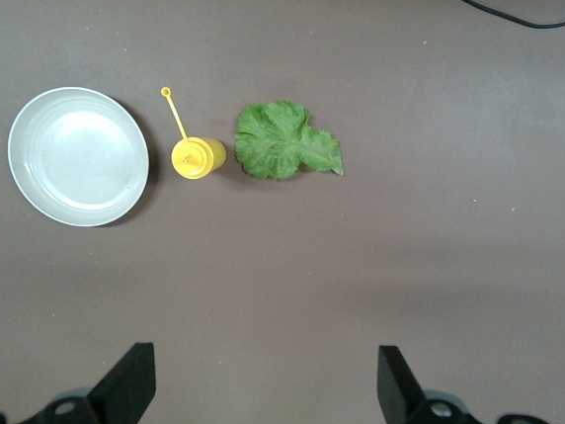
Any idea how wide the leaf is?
0.142m
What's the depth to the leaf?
0.562m
